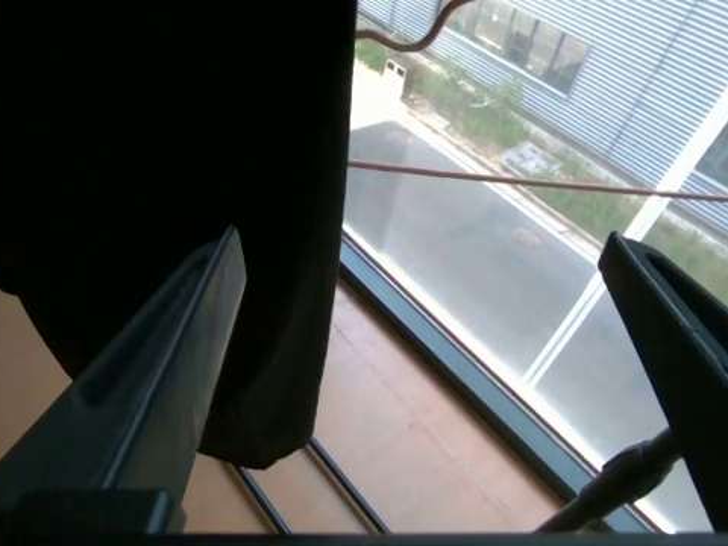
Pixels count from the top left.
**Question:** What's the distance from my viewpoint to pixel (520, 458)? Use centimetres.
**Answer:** 114.5 centimetres

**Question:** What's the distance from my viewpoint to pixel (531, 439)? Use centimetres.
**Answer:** 116.0 centimetres

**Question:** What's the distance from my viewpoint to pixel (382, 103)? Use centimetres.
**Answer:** 123.8 centimetres

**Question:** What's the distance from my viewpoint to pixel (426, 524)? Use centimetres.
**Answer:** 102.2 centimetres

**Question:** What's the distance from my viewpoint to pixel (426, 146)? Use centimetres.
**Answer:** 119.1 centimetres

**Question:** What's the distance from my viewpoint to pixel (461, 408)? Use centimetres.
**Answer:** 120.9 centimetres

